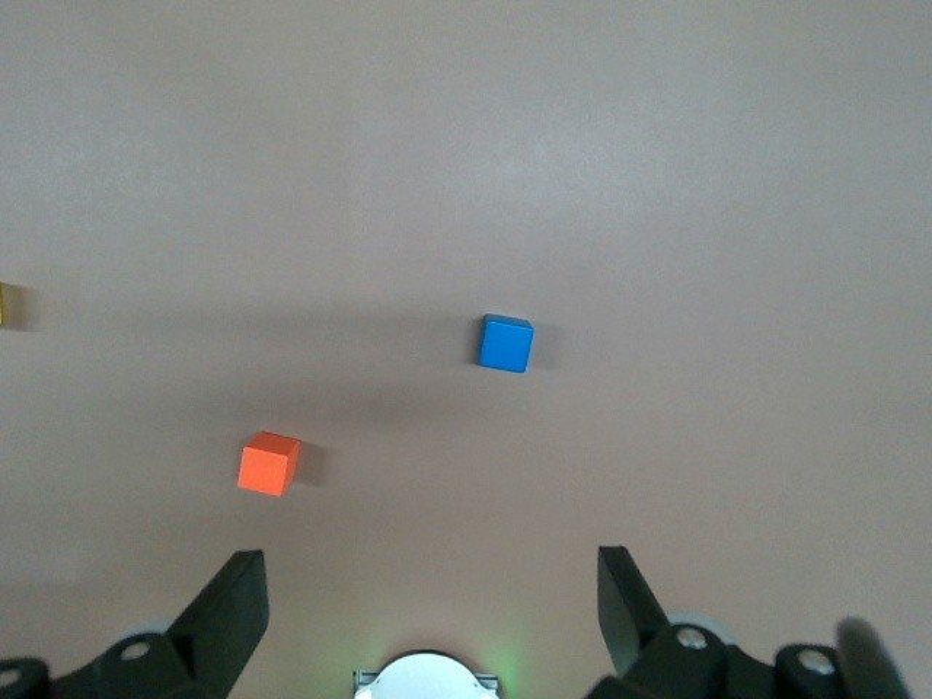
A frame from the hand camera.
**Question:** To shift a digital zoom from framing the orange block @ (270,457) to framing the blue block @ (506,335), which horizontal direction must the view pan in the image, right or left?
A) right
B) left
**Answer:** A

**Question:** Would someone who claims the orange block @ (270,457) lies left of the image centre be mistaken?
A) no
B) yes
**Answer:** A

